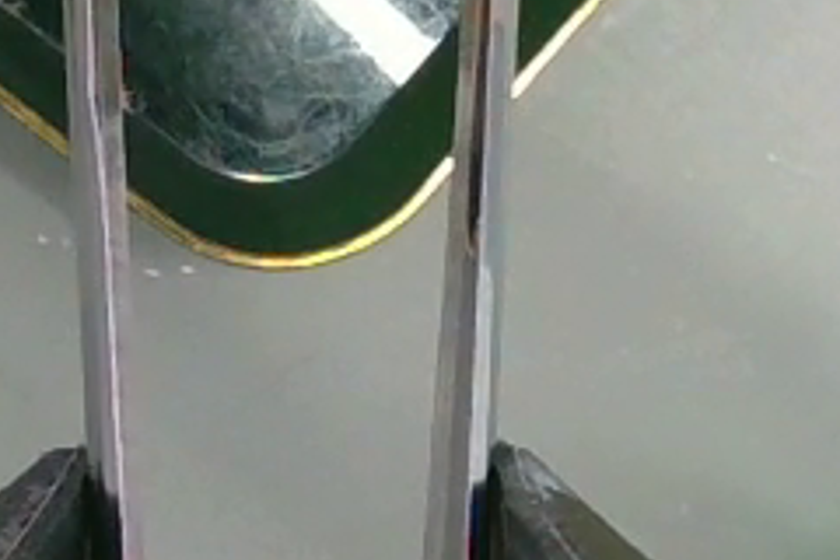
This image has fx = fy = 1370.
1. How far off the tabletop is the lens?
23.7cm
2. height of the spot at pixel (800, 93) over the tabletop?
0.0cm
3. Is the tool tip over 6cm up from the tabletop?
Yep
